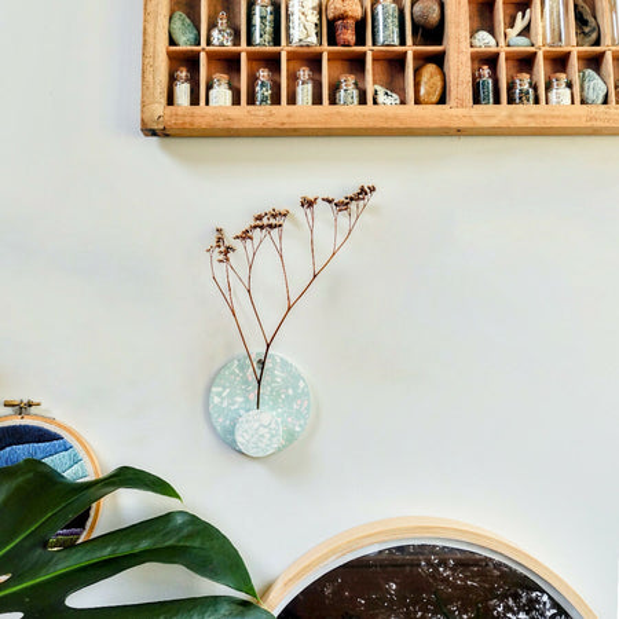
How much is the distance from the small glass bottle at (182, 87) to the speckled rock at (429, 84)? Tell me briefly. Answer: Straight-line distance, the small glass bottle at (182, 87) to the speckled rock at (429, 84): 24.6 centimeters.
Tell me how far into the scene the small glass bottle at (182, 87) sits, measured from the camera. Tell me briefly. Answer: The small glass bottle at (182, 87) is at a depth of 92.2 centimeters.
For this image, determine the depth of the dried flower sprig. Tell me briefly. Answer: Relative to the camera, the dried flower sprig sits at a depth of 92.3 centimeters.
